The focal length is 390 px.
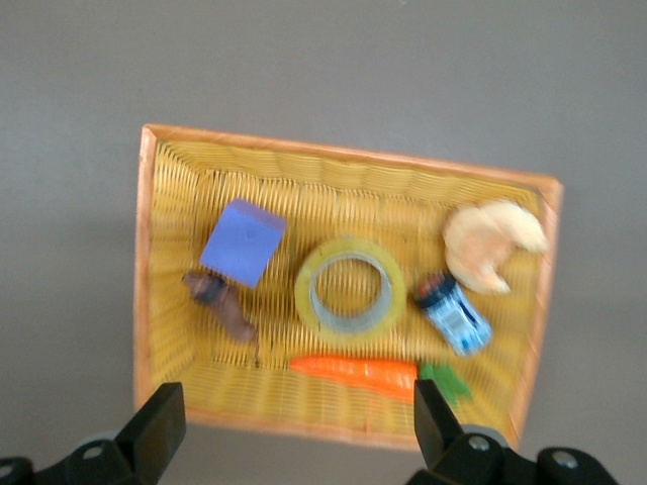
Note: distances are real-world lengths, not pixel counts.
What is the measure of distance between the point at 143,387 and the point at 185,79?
1.055 feet

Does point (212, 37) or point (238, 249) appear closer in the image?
point (238, 249)

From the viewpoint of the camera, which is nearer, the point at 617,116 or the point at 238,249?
the point at 238,249

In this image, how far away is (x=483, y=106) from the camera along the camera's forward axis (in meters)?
0.417

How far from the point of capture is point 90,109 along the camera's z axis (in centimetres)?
42.1

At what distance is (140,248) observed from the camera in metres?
0.364

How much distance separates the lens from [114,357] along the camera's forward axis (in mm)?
456

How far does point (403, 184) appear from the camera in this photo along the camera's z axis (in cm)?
39.1

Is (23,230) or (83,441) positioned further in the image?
(83,441)

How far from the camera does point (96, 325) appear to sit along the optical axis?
1.481 ft

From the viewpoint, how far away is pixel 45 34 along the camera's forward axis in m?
0.412

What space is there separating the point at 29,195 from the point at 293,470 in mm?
442

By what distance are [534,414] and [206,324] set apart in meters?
0.399

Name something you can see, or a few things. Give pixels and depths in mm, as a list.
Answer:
- tape [350, 287]: 440 mm

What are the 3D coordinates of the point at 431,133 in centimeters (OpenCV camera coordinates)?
(11.4, -11.9, 42.1)

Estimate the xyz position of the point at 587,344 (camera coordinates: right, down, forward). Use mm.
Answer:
(304, 116, 449)

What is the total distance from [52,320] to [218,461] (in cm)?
25.8

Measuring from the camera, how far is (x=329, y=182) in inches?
16.05
